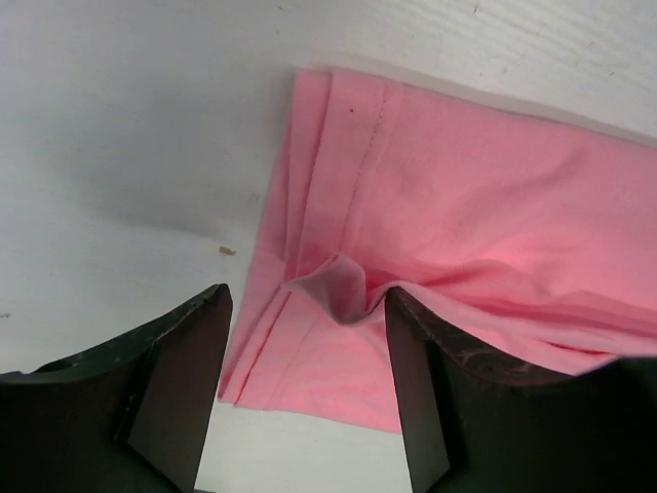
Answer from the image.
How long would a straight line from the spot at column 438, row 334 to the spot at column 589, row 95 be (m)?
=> 0.109 m
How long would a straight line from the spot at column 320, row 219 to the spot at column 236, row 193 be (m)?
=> 0.035 m
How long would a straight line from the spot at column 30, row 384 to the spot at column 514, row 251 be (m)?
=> 0.170 m
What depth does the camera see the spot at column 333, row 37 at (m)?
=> 0.131 m
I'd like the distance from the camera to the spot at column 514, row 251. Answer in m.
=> 0.170 m
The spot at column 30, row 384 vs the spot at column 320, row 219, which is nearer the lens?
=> the spot at column 30, row 384
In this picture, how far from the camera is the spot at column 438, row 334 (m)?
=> 0.096 m
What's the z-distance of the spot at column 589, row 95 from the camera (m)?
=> 0.140 m
